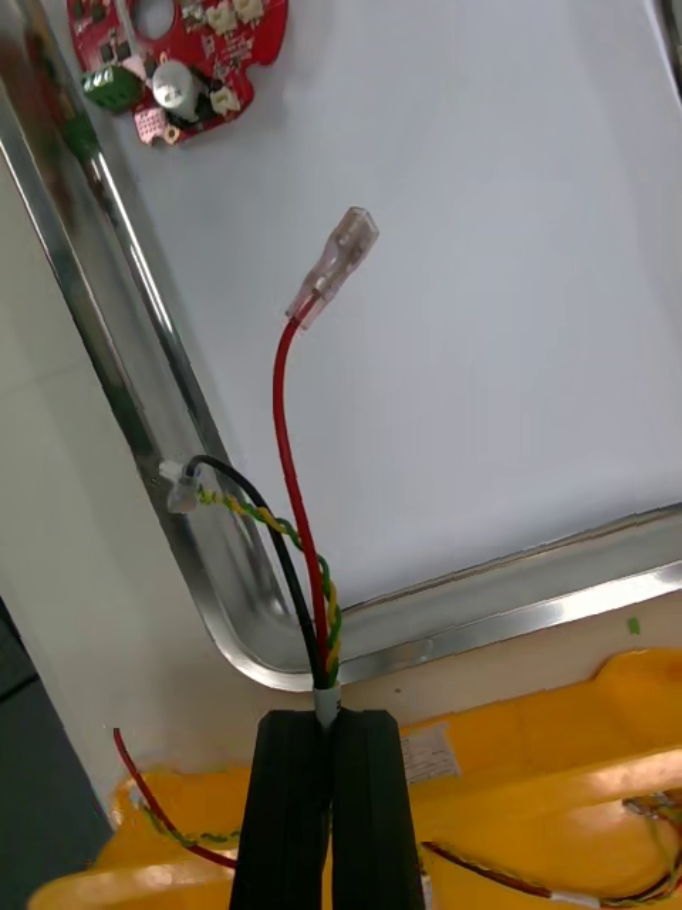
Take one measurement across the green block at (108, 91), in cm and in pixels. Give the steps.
Real size: about 1.7 cm
Edge pixels: (99, 106), (124, 68)
Size in the image = sqrt((124 - 99)^2 + (106 - 68)^2) = 45 px
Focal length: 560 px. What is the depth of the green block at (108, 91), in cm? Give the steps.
Depth = focal length * real size / size in the image = 560 * 1.7 / 45 = 21.2 cm
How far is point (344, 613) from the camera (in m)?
0.252
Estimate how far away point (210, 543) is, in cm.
23.3
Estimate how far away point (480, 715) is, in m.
0.255
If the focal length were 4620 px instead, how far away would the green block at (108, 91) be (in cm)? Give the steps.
Depth = focal length * real size / size in the image = 4620 * 1.7 / 45 = 174.5 cm
